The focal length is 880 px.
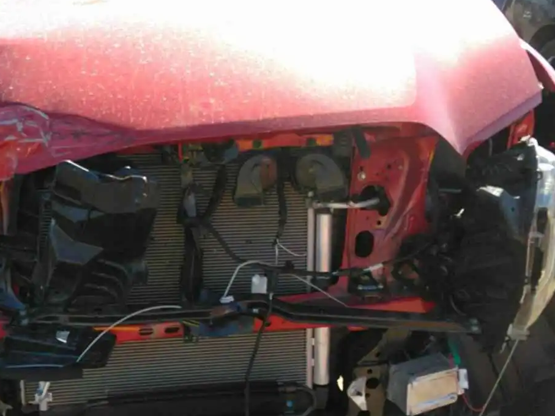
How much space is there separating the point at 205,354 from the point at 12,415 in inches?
22.3

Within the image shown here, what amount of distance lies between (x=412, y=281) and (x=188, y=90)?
79 cm

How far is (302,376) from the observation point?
252 cm

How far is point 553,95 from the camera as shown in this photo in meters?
2.86

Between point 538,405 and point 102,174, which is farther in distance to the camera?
point 538,405

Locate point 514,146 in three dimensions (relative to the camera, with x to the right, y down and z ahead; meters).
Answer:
(0.64, -0.16, 2.47)

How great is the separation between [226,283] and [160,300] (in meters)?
0.18

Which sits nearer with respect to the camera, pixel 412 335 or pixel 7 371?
pixel 7 371

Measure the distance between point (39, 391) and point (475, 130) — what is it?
1344 millimetres

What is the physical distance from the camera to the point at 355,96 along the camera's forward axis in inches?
84.2

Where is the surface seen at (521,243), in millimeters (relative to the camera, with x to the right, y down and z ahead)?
(584, 88, 2186)

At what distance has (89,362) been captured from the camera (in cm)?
209

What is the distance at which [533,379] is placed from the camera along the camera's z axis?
8.52ft

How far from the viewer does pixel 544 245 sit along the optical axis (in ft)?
7.21

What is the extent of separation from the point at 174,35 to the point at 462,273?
952 millimetres

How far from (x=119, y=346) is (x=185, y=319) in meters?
0.29

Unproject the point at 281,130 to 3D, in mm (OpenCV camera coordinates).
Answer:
(8, -178, 2044)

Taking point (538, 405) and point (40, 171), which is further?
point (538, 405)

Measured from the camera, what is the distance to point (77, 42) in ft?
7.22

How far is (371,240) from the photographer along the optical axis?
93.0 inches

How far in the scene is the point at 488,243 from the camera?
7.35ft
